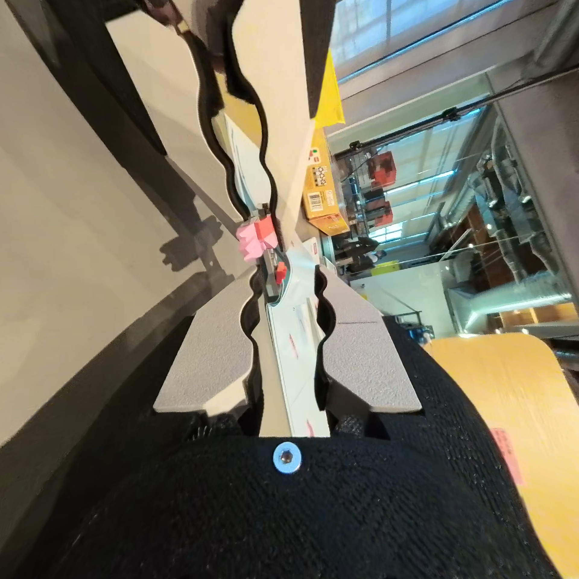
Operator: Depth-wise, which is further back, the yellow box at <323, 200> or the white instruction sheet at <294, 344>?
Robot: The yellow box.
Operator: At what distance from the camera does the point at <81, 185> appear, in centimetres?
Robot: 9.7 cm.
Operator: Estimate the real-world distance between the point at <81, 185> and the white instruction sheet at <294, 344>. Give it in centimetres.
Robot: 22.5 cm.
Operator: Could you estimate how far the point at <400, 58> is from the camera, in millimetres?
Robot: 2720 mm.
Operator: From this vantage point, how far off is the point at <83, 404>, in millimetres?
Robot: 84 mm.
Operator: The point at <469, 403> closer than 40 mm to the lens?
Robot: No.
